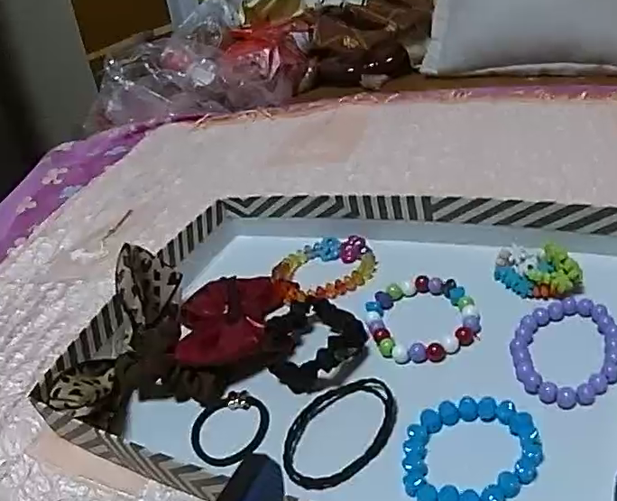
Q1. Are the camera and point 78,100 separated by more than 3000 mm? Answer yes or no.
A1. no

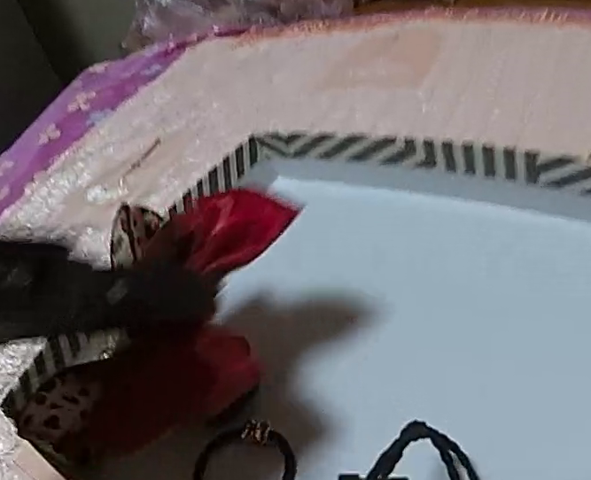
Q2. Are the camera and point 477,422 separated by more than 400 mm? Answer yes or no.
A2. no

